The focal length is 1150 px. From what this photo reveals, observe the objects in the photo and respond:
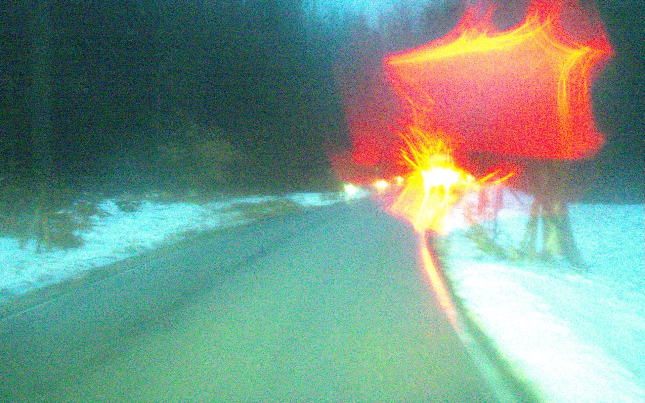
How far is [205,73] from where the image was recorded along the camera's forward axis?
253 ft

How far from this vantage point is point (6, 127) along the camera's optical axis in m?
54.0

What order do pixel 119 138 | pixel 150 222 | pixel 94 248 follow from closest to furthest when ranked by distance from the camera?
pixel 94 248, pixel 150 222, pixel 119 138

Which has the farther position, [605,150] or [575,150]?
[575,150]

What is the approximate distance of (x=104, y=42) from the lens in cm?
7278

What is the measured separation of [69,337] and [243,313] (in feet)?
6.58

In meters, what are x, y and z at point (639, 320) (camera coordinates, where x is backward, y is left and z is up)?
(-13.20, -3.65, -1.41)

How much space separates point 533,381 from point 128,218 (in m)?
29.9

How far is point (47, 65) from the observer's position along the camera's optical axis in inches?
2375

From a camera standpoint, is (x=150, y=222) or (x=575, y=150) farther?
(x=150, y=222)

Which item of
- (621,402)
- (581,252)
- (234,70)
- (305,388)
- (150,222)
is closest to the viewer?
(621,402)

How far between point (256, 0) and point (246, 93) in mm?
6248

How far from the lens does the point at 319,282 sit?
1638cm

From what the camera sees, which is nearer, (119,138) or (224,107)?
(119,138)

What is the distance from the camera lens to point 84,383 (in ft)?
28.6

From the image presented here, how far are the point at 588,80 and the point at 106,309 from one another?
515 inches

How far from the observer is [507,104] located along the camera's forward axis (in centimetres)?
2485

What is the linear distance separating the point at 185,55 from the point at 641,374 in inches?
2446

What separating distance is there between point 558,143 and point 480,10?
330cm

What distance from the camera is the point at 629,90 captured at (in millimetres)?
23236

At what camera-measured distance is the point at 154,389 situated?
844cm

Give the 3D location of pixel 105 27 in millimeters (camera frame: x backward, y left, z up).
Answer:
(-73487, 13726, 10759)

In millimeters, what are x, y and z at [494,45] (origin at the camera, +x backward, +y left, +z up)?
(-23786, -3601, 3120)
